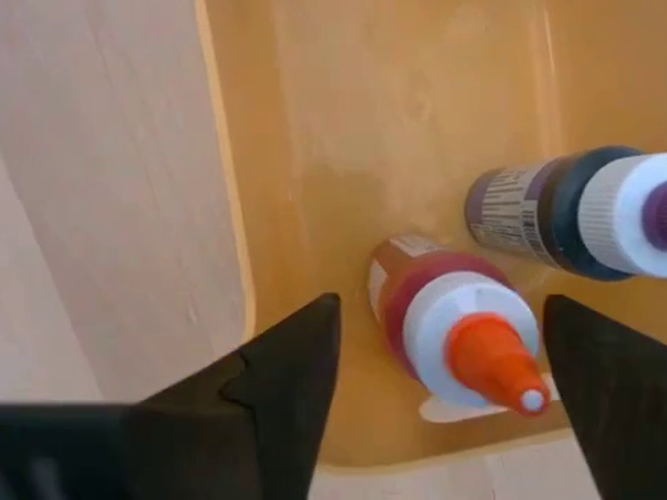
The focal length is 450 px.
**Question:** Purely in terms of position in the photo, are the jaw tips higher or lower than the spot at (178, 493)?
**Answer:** Higher

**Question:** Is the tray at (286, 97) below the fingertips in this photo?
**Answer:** No

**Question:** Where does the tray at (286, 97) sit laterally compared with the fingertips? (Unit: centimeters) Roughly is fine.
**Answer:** Left: 5 centimeters

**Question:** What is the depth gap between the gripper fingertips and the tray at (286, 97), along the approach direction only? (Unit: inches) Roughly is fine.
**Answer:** 3 inches

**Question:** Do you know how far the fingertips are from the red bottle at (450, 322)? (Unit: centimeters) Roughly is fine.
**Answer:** 2 centimeters

